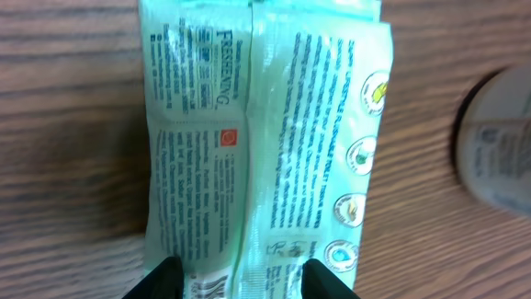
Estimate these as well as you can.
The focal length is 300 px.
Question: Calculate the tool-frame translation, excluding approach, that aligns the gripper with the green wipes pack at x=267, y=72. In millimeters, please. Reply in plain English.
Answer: The alignment correction needed for the green wipes pack at x=267, y=72 in gripper coordinates is 7mm to the right and 59mm up.

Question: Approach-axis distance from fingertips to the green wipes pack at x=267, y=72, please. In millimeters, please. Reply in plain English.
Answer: The fingertips would come level with the green wipes pack at x=267, y=72 after a forward move of 23mm.

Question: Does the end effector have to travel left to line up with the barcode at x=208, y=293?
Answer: Yes

